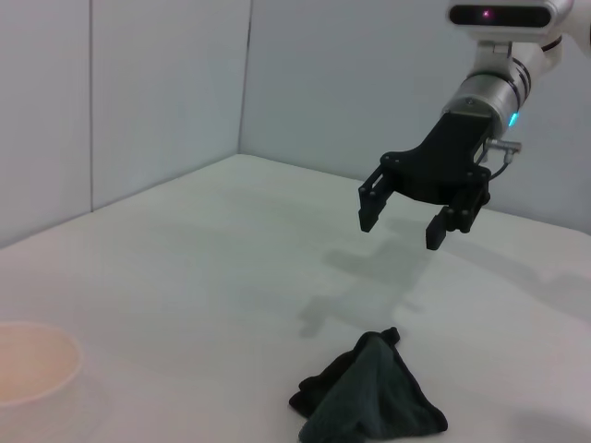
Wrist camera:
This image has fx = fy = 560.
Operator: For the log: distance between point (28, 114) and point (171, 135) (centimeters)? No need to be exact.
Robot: 26 centimeters
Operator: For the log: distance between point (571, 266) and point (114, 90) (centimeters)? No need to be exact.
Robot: 60 centimeters
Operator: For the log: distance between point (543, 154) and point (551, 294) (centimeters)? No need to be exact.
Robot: 28 centimeters
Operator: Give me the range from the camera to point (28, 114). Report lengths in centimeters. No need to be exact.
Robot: 56 centimeters
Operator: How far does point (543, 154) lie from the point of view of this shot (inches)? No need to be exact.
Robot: 33 inches
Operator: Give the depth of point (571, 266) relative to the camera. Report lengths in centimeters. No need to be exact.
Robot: 72 centimeters
